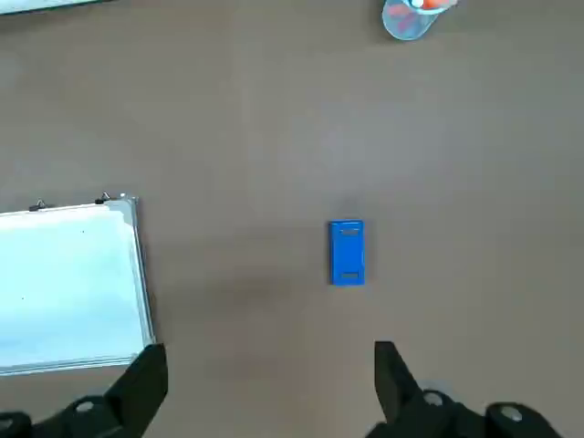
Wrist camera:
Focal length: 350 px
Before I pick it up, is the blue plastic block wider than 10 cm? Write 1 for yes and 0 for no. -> 0
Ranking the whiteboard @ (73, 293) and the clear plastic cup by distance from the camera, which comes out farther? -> The whiteboard
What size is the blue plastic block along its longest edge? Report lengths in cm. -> 11 cm
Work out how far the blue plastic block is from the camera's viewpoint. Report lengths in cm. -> 58 cm
